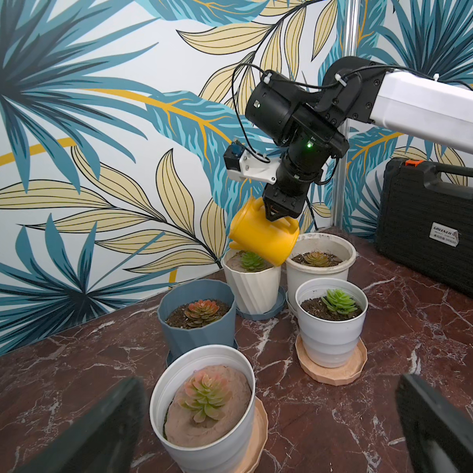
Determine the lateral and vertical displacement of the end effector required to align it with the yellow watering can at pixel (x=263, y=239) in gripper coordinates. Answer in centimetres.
Go 1.3 centimetres to the left and 15.2 centimetres down.
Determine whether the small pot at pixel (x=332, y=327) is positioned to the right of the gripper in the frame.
Yes
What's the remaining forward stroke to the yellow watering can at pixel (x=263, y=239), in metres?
0.393 metres or so.
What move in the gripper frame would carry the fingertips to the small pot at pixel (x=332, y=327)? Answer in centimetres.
The TCP reaches the small pot at pixel (x=332, y=327) after a tool-frame translation of 10.2 centimetres to the right, 23.5 centimetres down and 26.2 centimetres forward.
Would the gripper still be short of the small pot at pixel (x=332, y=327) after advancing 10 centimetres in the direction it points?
Yes
